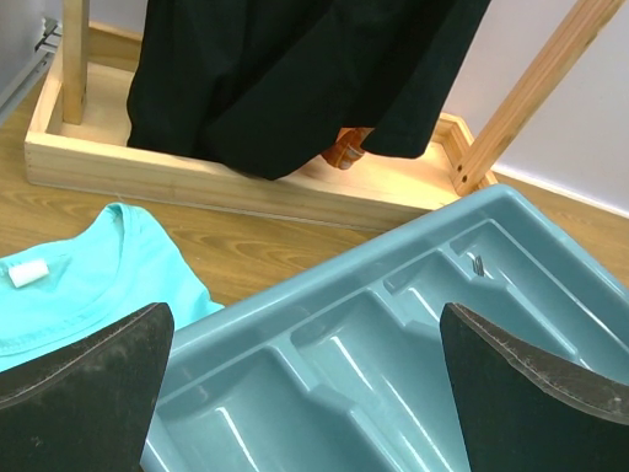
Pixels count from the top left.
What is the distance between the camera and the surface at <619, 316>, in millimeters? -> 528 millimeters
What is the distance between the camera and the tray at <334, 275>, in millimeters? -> 399 millimeters
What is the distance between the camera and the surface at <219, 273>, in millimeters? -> 469 millimeters
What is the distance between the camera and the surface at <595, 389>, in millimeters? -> 79 millimeters
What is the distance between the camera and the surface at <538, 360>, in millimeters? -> 96 millimeters
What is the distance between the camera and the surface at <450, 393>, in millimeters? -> 408 millimeters
